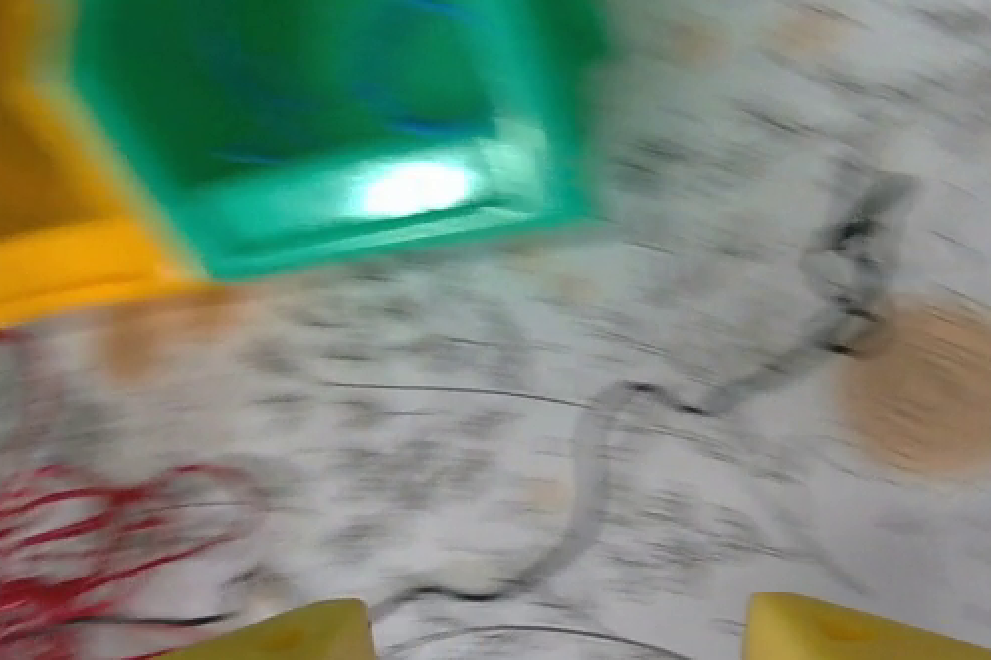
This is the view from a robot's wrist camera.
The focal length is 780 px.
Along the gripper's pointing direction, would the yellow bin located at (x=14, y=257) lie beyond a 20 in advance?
nope
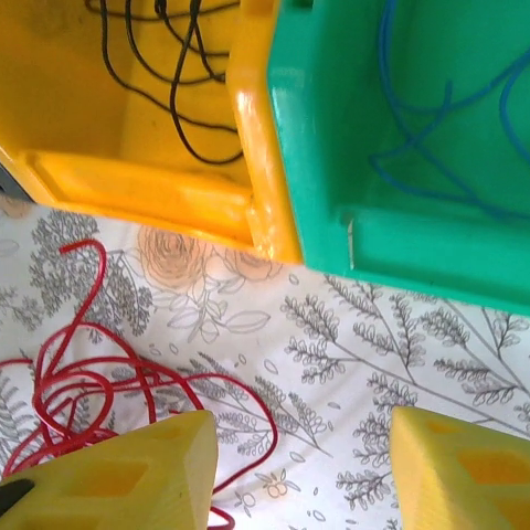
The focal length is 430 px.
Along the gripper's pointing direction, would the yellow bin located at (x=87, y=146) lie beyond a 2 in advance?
yep
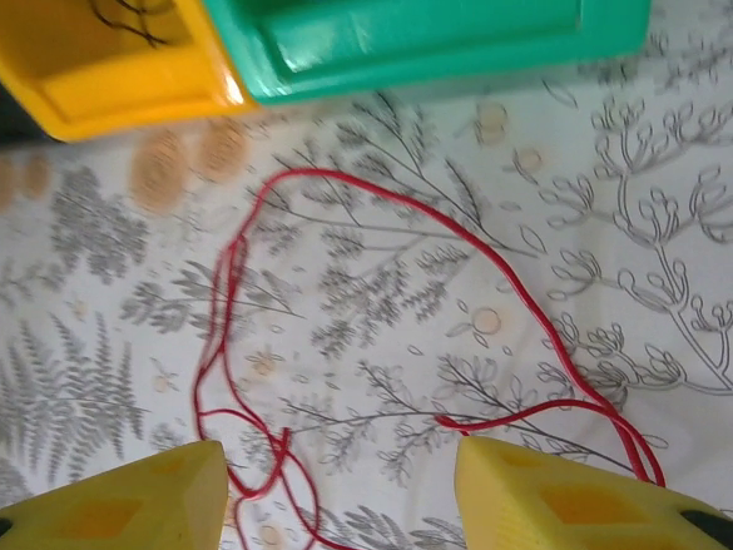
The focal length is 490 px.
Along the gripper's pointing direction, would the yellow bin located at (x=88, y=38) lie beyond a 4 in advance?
yep
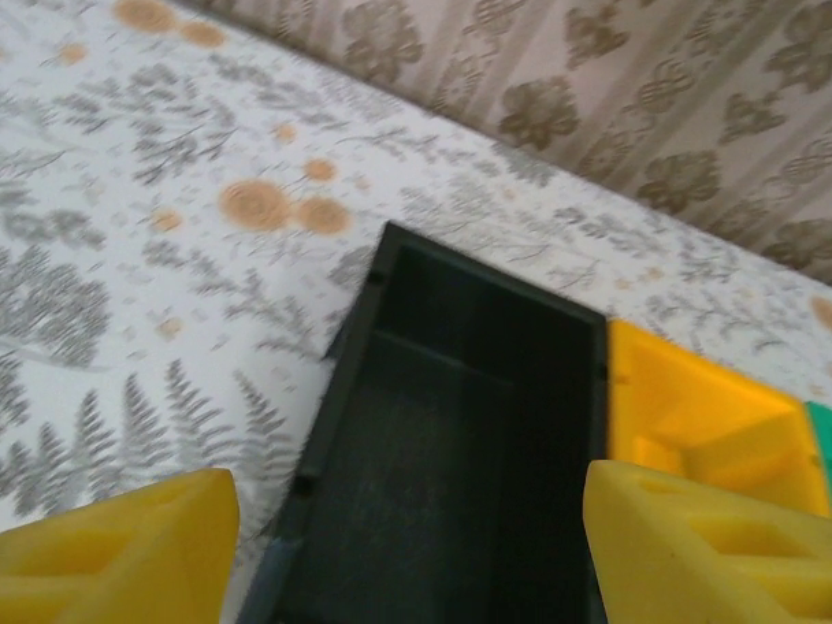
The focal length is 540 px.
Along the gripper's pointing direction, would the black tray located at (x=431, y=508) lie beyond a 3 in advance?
yep
